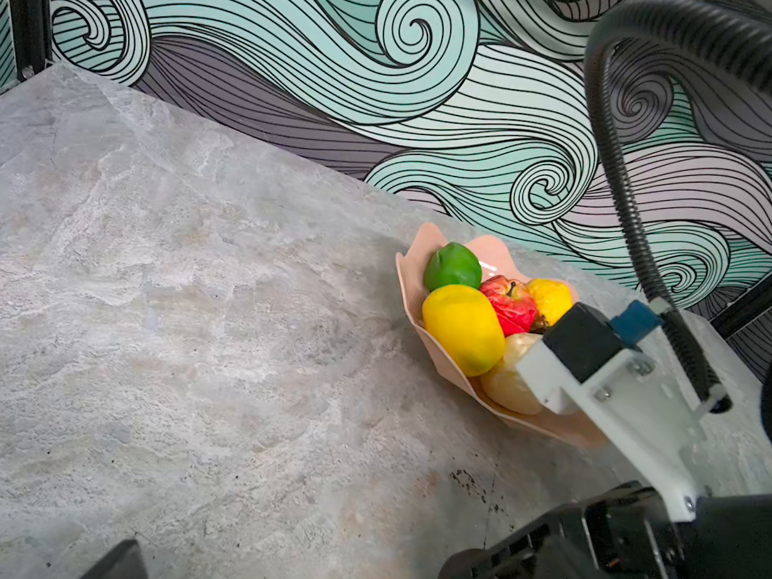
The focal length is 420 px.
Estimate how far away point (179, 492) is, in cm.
24.5
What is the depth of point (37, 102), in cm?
44.3
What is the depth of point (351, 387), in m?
0.347
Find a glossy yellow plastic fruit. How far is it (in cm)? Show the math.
Pixel: (460, 316)
Opposite edges: (442, 346), (491, 304)
Span in the image = √((491 - 442)² + (346 - 304)²) = 65 px
Actual span ≈ 5.3 cm
Distance = focal length × actual span / span in the image = 420 × 5.3 / 65 = 34.2 cm
